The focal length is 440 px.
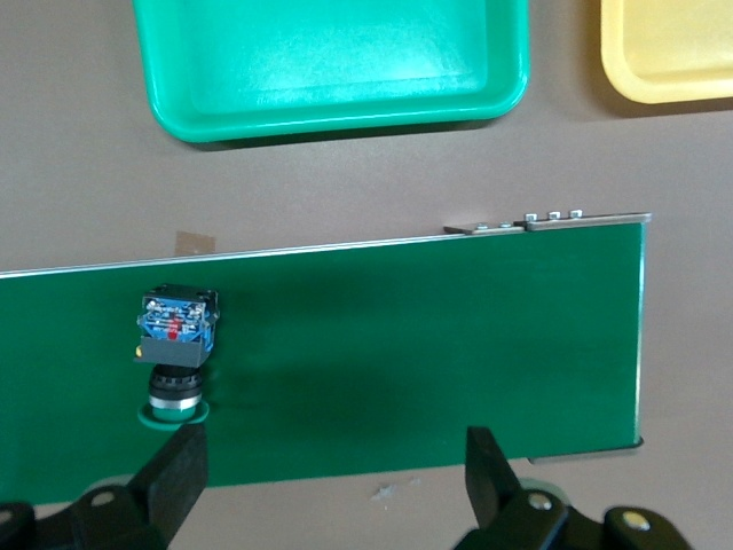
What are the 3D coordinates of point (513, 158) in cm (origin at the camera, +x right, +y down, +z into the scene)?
(10.7, -8.8, 32.8)

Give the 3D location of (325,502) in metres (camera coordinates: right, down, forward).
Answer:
(-0.037, 0.190, 0.372)

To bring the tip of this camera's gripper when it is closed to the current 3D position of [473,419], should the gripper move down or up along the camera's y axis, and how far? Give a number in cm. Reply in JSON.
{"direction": "down", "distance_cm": 3.3}

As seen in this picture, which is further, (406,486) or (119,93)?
(406,486)

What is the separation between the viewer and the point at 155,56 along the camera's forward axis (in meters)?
0.286

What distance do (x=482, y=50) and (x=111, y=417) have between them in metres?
0.349

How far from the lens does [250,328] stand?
270mm

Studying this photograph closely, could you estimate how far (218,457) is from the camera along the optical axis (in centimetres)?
28.2

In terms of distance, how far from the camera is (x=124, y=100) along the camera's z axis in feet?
1.020

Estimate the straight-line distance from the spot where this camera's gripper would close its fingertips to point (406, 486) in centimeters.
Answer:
24.2

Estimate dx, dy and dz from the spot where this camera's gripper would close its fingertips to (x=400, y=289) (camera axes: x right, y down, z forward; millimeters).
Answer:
(29, -52, 106)

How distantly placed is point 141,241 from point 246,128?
0.119 m

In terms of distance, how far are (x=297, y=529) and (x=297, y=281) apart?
9.46 inches

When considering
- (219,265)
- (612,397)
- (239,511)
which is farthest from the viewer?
(239,511)

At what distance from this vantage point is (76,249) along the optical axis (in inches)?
12.90

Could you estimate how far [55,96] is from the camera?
30.9 centimetres

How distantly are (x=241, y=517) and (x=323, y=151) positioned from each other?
30.7 cm

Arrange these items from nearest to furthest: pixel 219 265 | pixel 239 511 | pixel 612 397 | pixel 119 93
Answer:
pixel 219 265 < pixel 612 397 < pixel 119 93 < pixel 239 511

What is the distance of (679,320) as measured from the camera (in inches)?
13.96

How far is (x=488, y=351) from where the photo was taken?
27.9cm

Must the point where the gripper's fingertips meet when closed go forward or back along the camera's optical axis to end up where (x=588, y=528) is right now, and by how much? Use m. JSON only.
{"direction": "back", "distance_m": 0.062}

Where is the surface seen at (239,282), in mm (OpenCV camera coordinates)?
(-78, 3, 265)

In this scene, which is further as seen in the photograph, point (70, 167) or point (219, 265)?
point (70, 167)

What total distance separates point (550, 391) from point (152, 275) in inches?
10.16

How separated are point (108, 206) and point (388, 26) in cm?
24.0

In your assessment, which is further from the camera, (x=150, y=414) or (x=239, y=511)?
(x=239, y=511)

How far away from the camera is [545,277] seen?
27.3 cm
